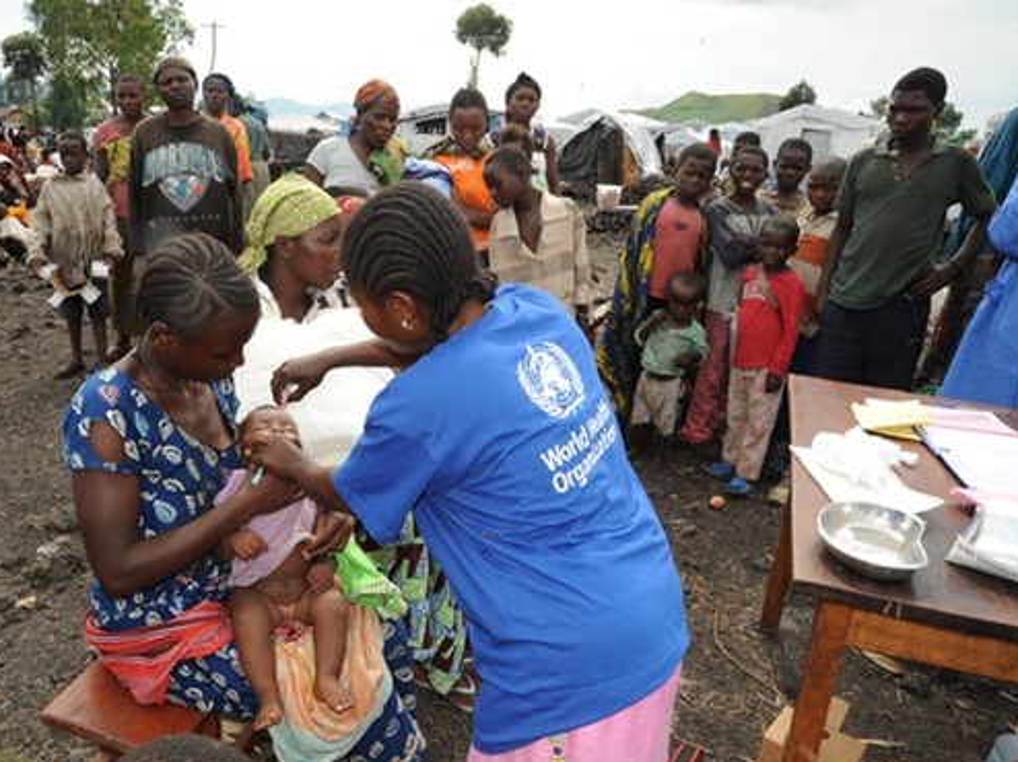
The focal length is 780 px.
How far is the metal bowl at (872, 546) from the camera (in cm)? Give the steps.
Opposite edges: (817, 526), (927, 555)
Real size ≈ 28.9 cm
Size in the image = √((927 - 817)² + (555 - 526)²) = 114 px
Distance from the camera = focal length × real size / size in the image = 780 × 28.9 / 114 = 197.7 cm
